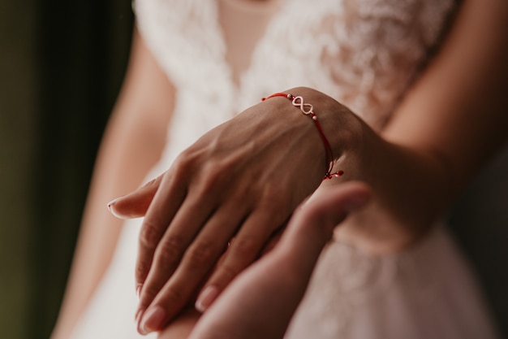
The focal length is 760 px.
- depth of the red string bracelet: 41 cm.
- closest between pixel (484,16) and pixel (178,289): Pixel (178,289).
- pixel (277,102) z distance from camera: 41 cm.
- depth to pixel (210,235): 38 cm.
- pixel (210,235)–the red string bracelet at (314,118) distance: 8 cm.
